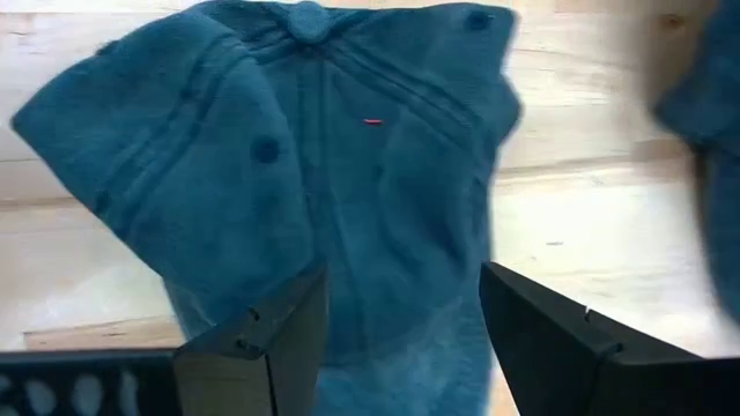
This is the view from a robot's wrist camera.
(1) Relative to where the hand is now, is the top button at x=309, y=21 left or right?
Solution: left
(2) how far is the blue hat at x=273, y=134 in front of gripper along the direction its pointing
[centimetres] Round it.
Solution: around 6 centimetres
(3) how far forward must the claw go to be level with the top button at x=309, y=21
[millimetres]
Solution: around 77 millimetres
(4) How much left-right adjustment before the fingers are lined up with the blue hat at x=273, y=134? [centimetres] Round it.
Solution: left: 5 centimetres
